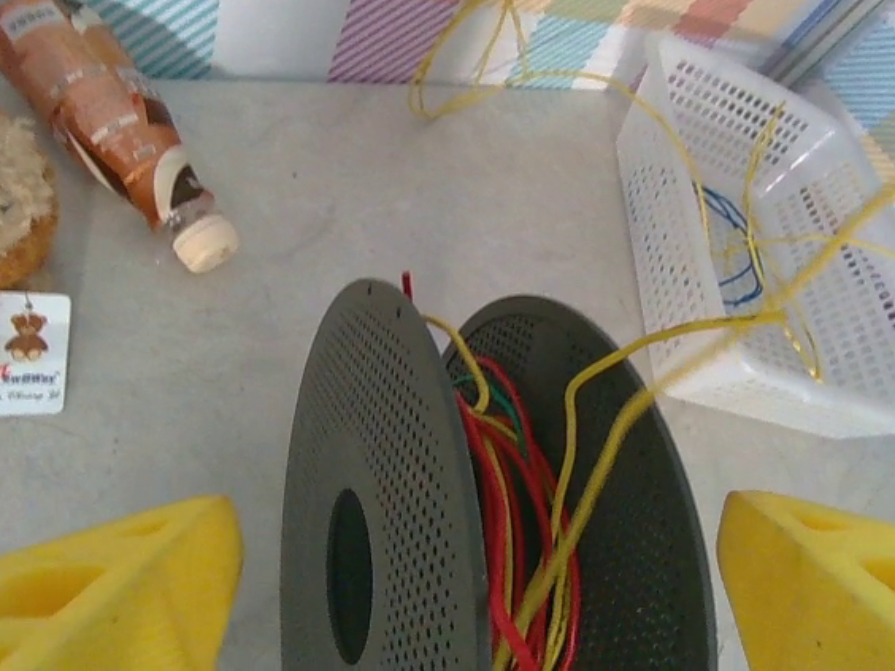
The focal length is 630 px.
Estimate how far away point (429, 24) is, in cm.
48.3
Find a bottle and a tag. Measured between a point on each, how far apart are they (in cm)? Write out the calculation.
Bottle: at (54, 48), depth: about 31.8 cm
Tag: at (26, 333), depth: about 28.1 cm
Offset across the image: about 14.5 cm
Depth offset = 31.8 - 28.1 = 3.7 cm
Straight-line distance = sqrt(offset across the image^2 + depth offset^2) = sqrt(14.5^2 + 3.7^2) = 15.0 cm
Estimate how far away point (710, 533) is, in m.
0.413
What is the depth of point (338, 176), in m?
0.435
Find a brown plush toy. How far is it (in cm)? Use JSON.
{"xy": [15, 178], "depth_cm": 25.8}
